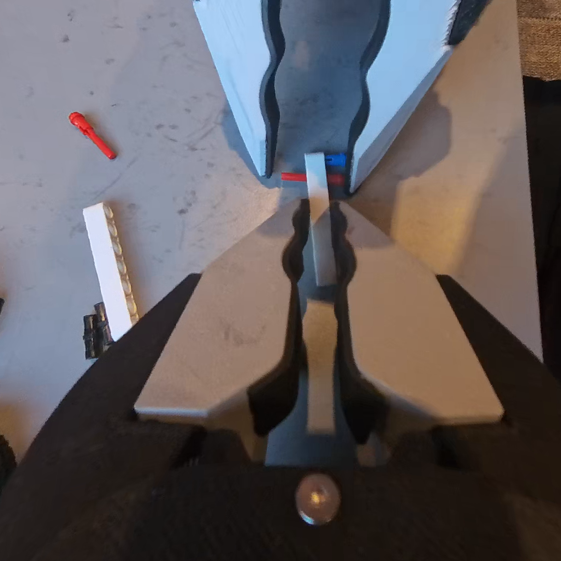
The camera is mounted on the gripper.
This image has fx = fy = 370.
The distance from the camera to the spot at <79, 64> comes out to 0.172 metres.
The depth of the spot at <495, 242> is 0.141 metres.
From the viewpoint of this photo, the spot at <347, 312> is 0.085 metres away.
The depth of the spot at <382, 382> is 0.069 metres.
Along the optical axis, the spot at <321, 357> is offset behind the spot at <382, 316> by 0.062 metres.
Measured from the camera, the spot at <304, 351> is 0.145 metres away.
